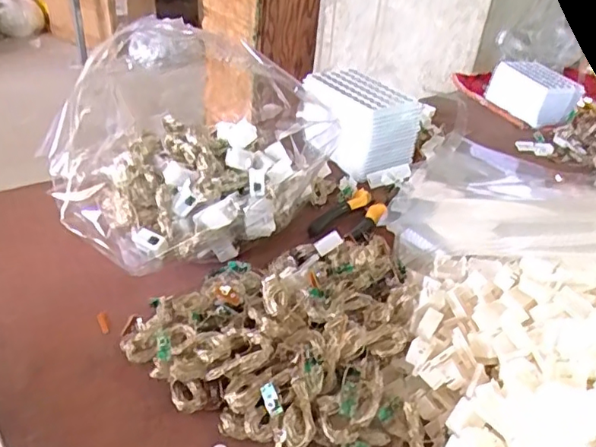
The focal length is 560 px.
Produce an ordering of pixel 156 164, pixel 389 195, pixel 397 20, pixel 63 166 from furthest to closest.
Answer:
pixel 397 20
pixel 389 195
pixel 156 164
pixel 63 166

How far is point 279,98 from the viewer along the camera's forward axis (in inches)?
21.31

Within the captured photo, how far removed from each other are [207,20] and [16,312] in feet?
3.544

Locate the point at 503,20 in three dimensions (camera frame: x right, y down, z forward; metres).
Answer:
(0.380, -0.375, 1.013)

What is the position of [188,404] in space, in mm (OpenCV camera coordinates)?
(-78, 128, 400)

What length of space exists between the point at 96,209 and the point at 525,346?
42.2cm

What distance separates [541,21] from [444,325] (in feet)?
2.962

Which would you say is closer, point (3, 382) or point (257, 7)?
point (3, 382)

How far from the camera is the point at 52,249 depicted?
1.700ft

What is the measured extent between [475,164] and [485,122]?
0.182 m

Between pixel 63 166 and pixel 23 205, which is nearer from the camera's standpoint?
pixel 63 166

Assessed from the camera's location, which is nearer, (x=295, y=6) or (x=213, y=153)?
(x=213, y=153)

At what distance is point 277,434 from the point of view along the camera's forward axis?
0.372 metres

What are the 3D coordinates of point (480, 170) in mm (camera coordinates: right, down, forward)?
(248, -72, 748)

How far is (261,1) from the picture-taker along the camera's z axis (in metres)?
1.265

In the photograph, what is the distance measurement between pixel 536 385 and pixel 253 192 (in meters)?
0.299

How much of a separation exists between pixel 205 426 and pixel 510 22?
3.069 ft

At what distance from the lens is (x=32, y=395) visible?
405 millimetres

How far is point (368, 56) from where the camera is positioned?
4.119 ft

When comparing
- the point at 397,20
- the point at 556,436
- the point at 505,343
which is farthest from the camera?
the point at 397,20

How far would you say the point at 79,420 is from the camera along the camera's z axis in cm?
38.5

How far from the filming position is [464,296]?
1.463 ft

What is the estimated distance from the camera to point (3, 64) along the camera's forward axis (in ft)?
8.290
